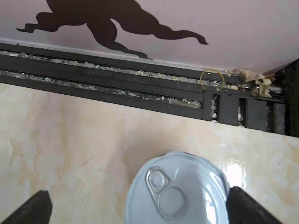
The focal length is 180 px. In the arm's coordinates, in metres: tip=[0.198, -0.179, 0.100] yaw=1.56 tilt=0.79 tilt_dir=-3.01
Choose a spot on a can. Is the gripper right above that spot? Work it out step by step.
Can: pixel (177, 209)
Where the gripper would land: (142, 187)
Error right in the picture ≈ 0.022 m
Error up in the picture ≈ -0.013 m
Picture right, in the arm's axes = (cos(yaw), sin(yaw)) = (cos(1.56), sin(1.56)) = (0.011, 1.000)
Picture up, in the arm's axes = (-sin(yaw), cos(yaw)) = (-1.000, 0.011)
Move = error right × picture right + error up × picture up = 0.022 × (0.011, 1.000) + (-0.013) × (-1.000, 0.011) = (0.013, 0.022) m
New position = tip + move = (0.198, -0.179) + (0.013, 0.022) = (0.211, -0.157) m
Distance to move = √(0.013² + 0.022²) = 0.026 m
Lined up (within 0.02 m)? 0.026 ≥ 0.02, so no
